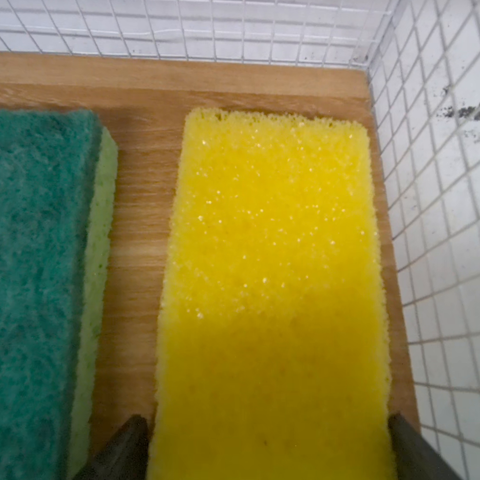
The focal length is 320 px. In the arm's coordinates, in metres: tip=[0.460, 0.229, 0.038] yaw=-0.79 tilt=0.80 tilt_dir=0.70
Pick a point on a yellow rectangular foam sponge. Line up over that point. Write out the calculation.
Yellow rectangular foam sponge: at (271, 436)
Spot straight below the gripper: (264, 431)
Gap right in the image ≈ 0.001 m
Gap up in the image ≈ 0.001 m
Image right, in the arm's axes = (cos(yaw), sin(yaw)) = (cos(-0.79), sin(-0.79)) = (0.704, -0.710)
Image up, in the arm's axes = (-sin(yaw), cos(yaw)) = (0.710, 0.704)
Move = gap right · image right + gap up · image up = 0.001 · (0.704, -0.710) + 0.001 · (0.710, 0.704) = (0.001, 0.000) m
New position = tip + move = (0.460, 0.229) + (0.001, 0.000) = (0.461, 0.229) m
Distance to move = √(0.001² + 0.000²) = 0.001 m
Lined up before moving (within 0.02 m)? 0.001 < 0.02, so yes
